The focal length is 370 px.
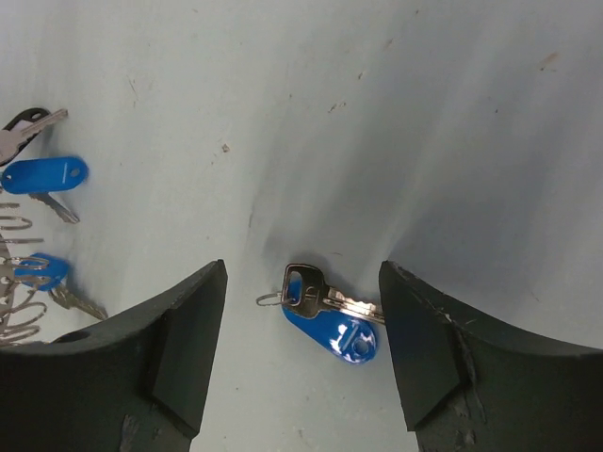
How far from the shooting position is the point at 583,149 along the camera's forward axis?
121 mm

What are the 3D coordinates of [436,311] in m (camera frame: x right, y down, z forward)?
(0.033, 0.021, 0.092)

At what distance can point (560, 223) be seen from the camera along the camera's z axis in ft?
0.416

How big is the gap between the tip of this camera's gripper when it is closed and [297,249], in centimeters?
2.3

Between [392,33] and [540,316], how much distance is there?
0.120 m

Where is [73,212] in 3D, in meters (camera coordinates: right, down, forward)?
(-0.151, -0.010, 0.238)

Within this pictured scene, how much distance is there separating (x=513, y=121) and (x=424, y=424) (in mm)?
104

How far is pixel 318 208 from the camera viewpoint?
16.5cm

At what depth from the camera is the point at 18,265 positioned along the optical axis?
0.221 m

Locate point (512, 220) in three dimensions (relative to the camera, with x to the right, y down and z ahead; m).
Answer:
(0.075, -0.003, 0.133)

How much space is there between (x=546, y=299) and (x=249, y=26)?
16.8 centimetres

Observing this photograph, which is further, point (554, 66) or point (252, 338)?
point (252, 338)

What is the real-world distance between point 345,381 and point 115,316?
113 mm

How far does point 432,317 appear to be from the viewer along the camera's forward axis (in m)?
0.089

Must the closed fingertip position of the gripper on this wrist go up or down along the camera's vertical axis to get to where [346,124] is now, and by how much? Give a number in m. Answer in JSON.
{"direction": "up", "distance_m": 0.060}

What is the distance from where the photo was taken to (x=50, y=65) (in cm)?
23.0

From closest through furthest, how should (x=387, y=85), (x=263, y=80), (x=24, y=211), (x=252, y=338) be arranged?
1. (x=387, y=85)
2. (x=263, y=80)
3. (x=252, y=338)
4. (x=24, y=211)

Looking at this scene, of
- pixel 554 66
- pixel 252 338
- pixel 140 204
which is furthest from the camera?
pixel 140 204

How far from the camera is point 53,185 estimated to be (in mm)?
218

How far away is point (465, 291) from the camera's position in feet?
0.468

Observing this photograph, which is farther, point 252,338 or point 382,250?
point 252,338

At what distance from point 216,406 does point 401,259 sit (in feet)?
0.449

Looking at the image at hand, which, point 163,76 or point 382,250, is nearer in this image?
point 382,250

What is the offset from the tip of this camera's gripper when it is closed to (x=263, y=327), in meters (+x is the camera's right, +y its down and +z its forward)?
(-0.020, 0.033, 0.036)

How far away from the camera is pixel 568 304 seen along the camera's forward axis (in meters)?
0.129

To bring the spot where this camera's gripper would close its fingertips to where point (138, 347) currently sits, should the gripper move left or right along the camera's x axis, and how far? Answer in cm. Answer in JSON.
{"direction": "left", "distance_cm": 3.2}

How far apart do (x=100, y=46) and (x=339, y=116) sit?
0.154 metres
